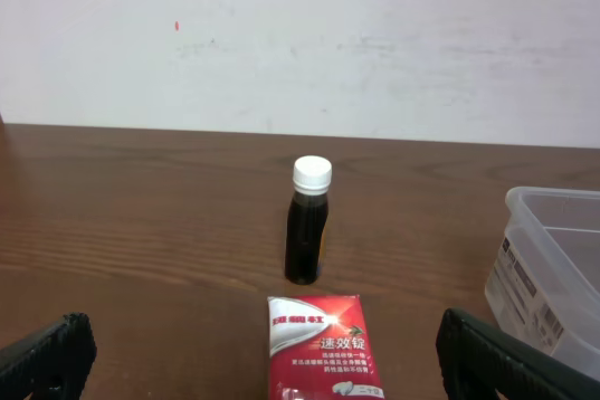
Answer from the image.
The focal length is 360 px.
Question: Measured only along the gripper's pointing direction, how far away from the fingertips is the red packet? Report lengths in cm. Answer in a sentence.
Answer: The approach-axis offset between the TCP and the red packet is 9 centimetres.

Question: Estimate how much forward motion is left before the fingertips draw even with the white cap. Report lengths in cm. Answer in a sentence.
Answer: The gripper's remaining advance to be level with the white cap is 19 centimetres.

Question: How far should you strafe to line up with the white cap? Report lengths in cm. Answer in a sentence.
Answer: The off-center distance of the white cap from the gripper centerline is 4 centimetres right.

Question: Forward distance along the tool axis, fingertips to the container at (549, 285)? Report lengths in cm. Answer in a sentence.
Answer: The forward distance from the fingertips along the tool axis to the container at (549, 285) is 11 centimetres.

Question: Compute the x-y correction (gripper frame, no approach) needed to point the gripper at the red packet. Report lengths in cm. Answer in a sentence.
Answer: To point right at the red packet, I need to shift 4 centimetres right and 12 centimetres down.

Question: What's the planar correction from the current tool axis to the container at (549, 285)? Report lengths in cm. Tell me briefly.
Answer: The gripper should go 19 centimetres right and 8 centimetres down.

